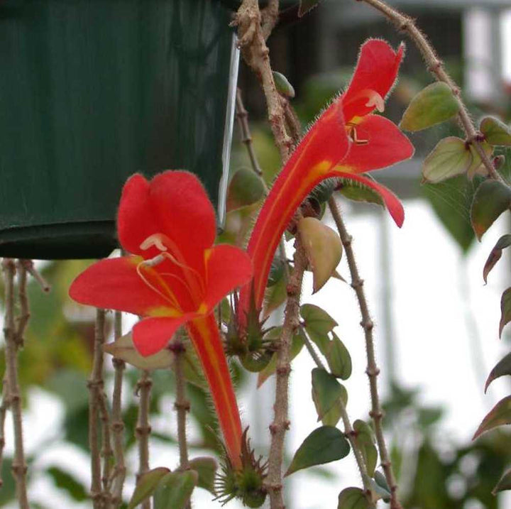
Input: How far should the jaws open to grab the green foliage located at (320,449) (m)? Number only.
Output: 0.008
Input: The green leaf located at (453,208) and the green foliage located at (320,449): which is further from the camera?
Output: green leaf
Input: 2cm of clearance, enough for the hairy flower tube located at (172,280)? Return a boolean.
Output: false
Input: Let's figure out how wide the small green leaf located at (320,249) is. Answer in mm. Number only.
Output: 8
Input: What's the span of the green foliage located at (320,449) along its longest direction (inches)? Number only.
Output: 0.7
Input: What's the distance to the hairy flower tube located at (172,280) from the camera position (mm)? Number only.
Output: 387
